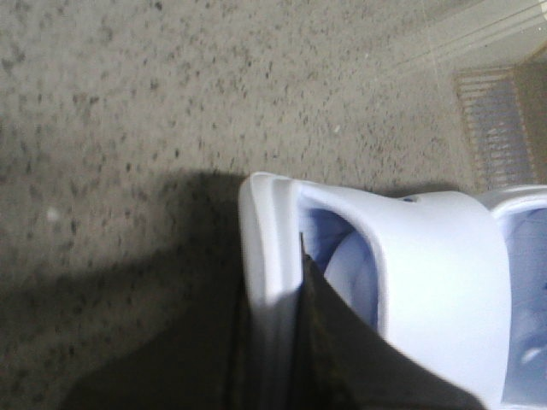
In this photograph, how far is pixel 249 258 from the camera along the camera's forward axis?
107 mm

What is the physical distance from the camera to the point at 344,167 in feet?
0.710

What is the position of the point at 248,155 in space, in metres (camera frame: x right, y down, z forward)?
(-0.010, -0.012, 0.169)

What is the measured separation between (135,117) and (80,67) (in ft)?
0.069

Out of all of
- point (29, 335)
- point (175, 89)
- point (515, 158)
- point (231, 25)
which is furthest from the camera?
point (515, 158)

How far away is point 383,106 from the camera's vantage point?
0.865 feet

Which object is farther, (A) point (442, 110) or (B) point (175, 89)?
(A) point (442, 110)

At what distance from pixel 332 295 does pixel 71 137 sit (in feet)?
0.276

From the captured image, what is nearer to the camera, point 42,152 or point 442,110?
point 42,152

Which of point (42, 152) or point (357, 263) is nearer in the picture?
point (42, 152)

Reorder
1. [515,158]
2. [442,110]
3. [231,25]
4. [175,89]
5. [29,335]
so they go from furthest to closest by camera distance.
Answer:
[515,158] > [442,110] > [231,25] > [175,89] > [29,335]

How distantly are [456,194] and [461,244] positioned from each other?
4.4cm

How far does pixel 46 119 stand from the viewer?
11.6 centimetres

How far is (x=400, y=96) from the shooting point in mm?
284

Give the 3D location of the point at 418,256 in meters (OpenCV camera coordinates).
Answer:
(0.051, 0.025, 0.149)

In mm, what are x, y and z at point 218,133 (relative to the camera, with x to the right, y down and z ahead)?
(-21, -20, 160)

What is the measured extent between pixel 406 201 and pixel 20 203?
146 millimetres

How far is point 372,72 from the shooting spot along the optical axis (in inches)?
10.32

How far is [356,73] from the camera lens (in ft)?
0.811

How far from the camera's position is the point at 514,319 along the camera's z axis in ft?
0.763

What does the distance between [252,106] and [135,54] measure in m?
0.053

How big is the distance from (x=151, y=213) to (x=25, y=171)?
0.037 meters

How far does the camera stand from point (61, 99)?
0.120 metres
